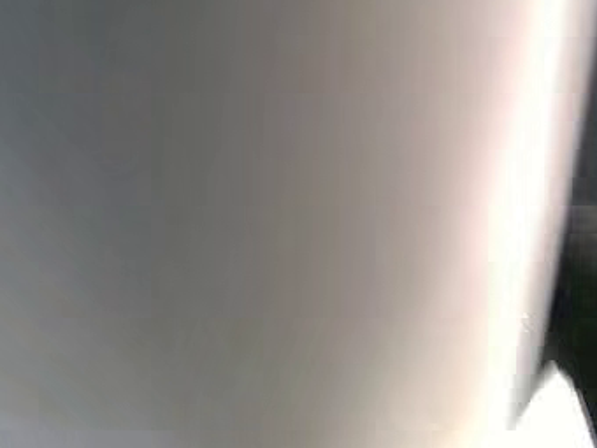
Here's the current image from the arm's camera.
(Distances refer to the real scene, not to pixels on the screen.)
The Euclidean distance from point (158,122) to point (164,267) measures 11 millimeters.
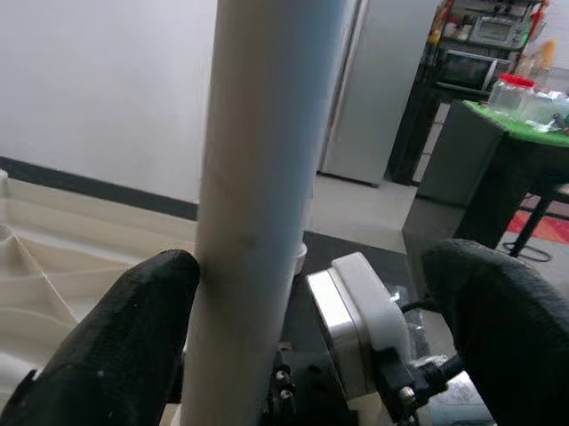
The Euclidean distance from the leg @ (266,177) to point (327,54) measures 30 millimeters.
